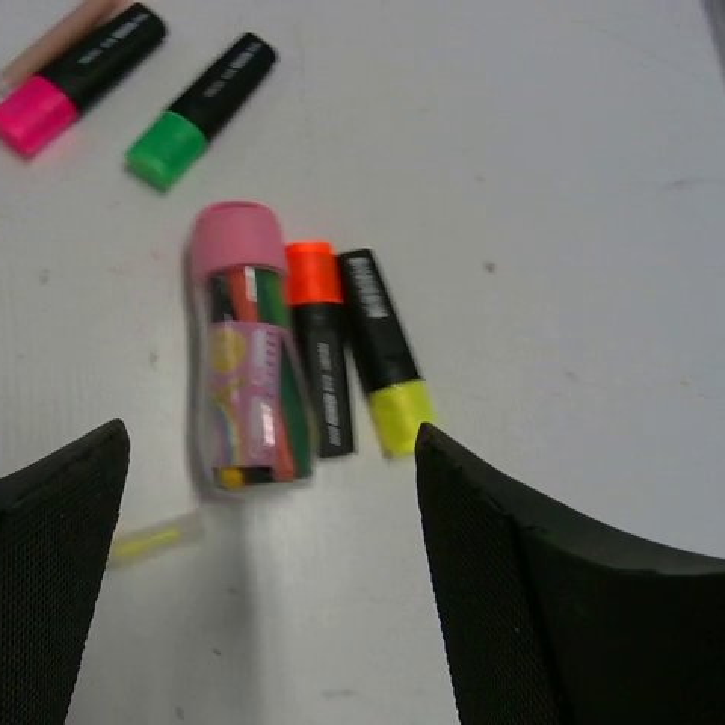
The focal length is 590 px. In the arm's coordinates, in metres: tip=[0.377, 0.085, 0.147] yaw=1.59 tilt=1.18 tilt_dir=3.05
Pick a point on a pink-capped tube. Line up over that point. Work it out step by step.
Pink-capped tube: pixel (245, 357)
Spot straight below the gripper: (217, 473)
Error right in the picture ≈ 0.008 m
Error up in the picture ≈ 0.046 m
Picture right, in the arm's axes = (cos(yaw), sin(yaw)) = (cos(1.59), sin(1.59)) = (-0.019, 1.000)
Picture up, in the arm's axes = (-sin(yaw), cos(yaw)) = (-1.000, -0.019)
Move = error right × picture right + error up × picture up = 0.008 × (-0.019, 1.000) + 0.046 × (-1.000, -0.019) = (-0.046, 0.007) m
New position = tip + move = (0.377, 0.085) + (-0.046, 0.007) = (0.331, 0.092) m
Length of the move = √((-0.046)² + 0.007²) = 0.047 m
Lined up before moving (within 0.02 m)? 0.047 ≥ 0.02, so no
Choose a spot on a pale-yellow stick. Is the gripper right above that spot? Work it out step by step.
Pale-yellow stick: pixel (154, 538)
Spot straight below the gripper: (217, 473)
Error right in the picture ≈ -0.021 m
Error up in the picture ≈ -0.026 m
Picture right, in the arm's axes = (cos(yaw), sin(yaw)) = (cos(1.59), sin(1.59)) = (-0.019, 1.000)
Picture up, in the arm's axes = (-sin(yaw), cos(yaw)) = (-1.000, -0.019)
Move = error right × picture right + error up × picture up = -0.021 × (-0.019, 1.000) + (-0.026) × (-1.000, -0.019) = (0.026, -0.021) m
New position = tip + move = (0.377, 0.085) + (0.026, -0.021) = (0.403, 0.064) m
Length of the move = √(0.026² + (-0.021)²) = 0.033 m
Lined up (within 0.02 m)? 0.033 ≥ 0.02, so no
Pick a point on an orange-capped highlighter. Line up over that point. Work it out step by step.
Orange-capped highlighter: pixel (319, 348)
Spot straight below the gripper: (217, 473)
Error right in the picture ≈ 0.047 m
Error up in the picture ≈ 0.061 m
Picture right, in the arm's axes = (cos(yaw), sin(yaw)) = (cos(1.59), sin(1.59)) = (-0.019, 1.000)
Picture up, in the arm's axes = (-sin(yaw), cos(yaw)) = (-1.000, -0.019)
Move = error right × picture right + error up × picture up = 0.047 × (-0.019, 1.000) + 0.061 × (-1.000, -0.019) = (-0.062, 0.046) m
New position = tip + move = (0.377, 0.085) + (-0.062, 0.046) = (0.315, 0.131) m
Length of the move = √((-0.062)² + 0.046²) = 0.077 m
Lined up before moving (within 0.02 m)? 0.077 ≥ 0.02, so no
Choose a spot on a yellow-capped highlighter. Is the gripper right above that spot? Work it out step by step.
Yellow-capped highlighter: pixel (382, 351)
Spot straight below the gripper: (217, 473)
Error right in the picture ≈ 0.079 m
Error up in the picture ≈ 0.062 m
Picture right, in the arm's axes = (cos(yaw), sin(yaw)) = (cos(1.59), sin(1.59)) = (-0.019, 1.000)
Picture up, in the arm's axes = (-sin(yaw), cos(yaw)) = (-1.000, -0.019)
Move = error right × picture right + error up × picture up = 0.079 × (-0.019, 1.000) + 0.062 × (-1.000, -0.019) = (-0.064, 0.078) m
New position = tip + move = (0.377, 0.085) + (-0.064, 0.078) = (0.313, 0.163) m
Length of the move = √((-0.064)² + 0.078²) = 0.101 m
Lined up (within 0.02 m)? 0.101 ≥ 0.02, so no
